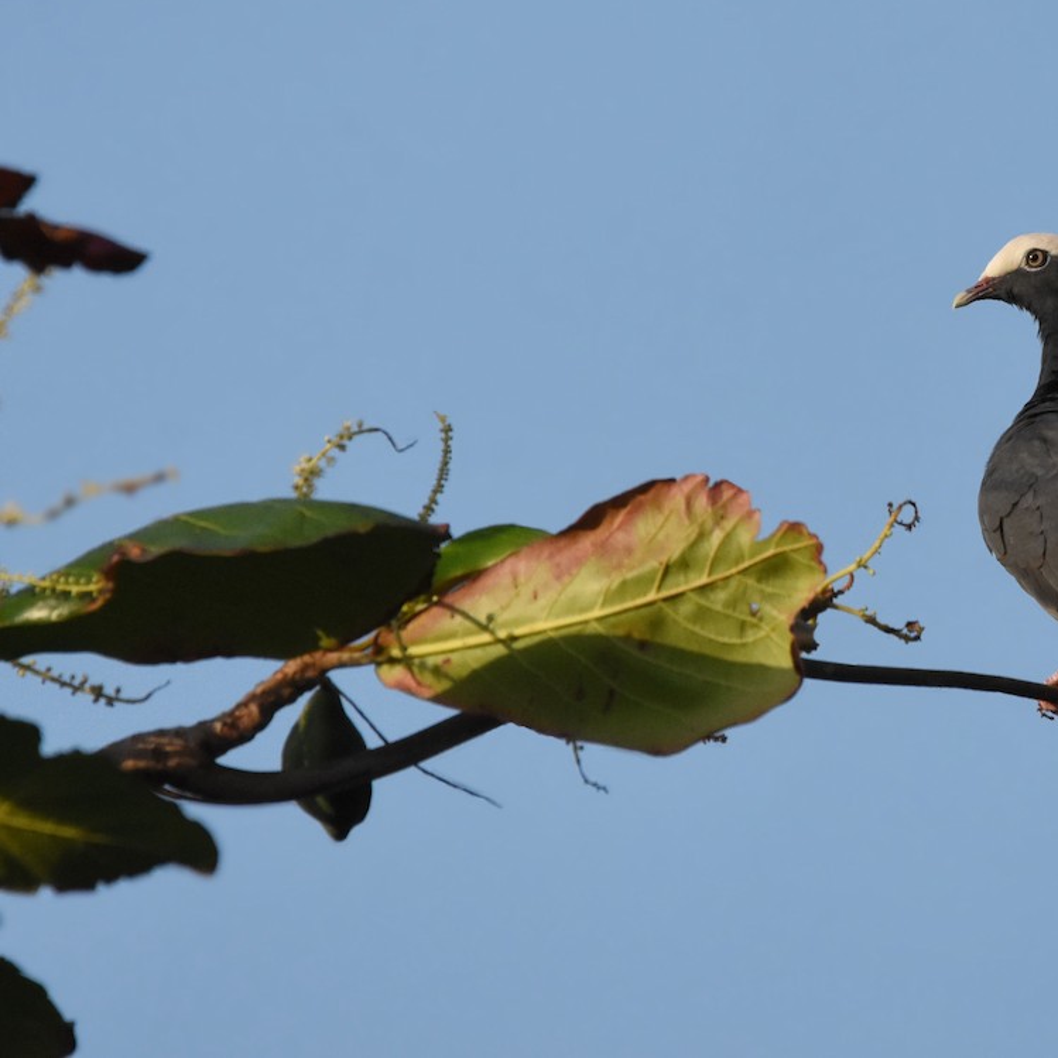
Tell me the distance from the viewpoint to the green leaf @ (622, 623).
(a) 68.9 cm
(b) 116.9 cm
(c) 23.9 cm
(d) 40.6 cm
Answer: b
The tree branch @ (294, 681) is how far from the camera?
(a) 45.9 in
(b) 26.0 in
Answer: a
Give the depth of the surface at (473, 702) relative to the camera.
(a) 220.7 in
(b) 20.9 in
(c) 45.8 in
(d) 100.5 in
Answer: c
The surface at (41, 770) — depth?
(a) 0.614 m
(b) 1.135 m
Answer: b
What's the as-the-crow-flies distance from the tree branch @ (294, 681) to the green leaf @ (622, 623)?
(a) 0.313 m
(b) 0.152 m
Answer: b
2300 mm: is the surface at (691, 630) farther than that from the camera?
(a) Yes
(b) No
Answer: b
